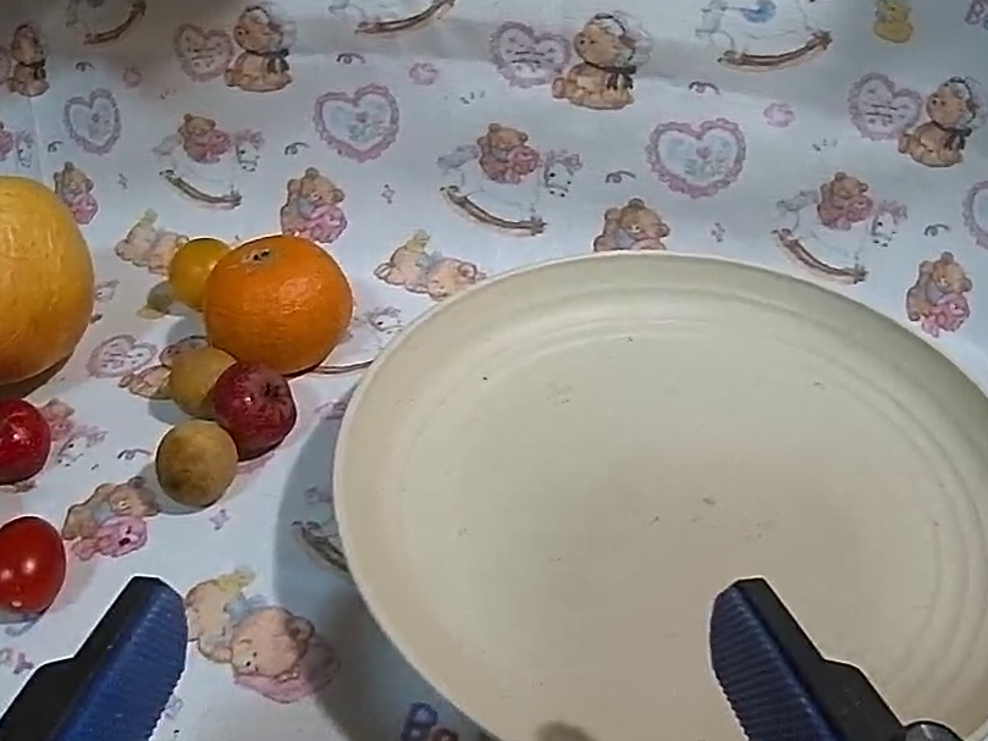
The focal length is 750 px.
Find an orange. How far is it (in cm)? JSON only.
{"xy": [276, 298], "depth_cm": 23.1}
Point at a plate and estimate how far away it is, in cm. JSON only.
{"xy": [595, 441], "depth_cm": 21.3}
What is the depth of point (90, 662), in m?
0.082
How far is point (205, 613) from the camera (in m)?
0.177
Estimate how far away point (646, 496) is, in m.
0.196
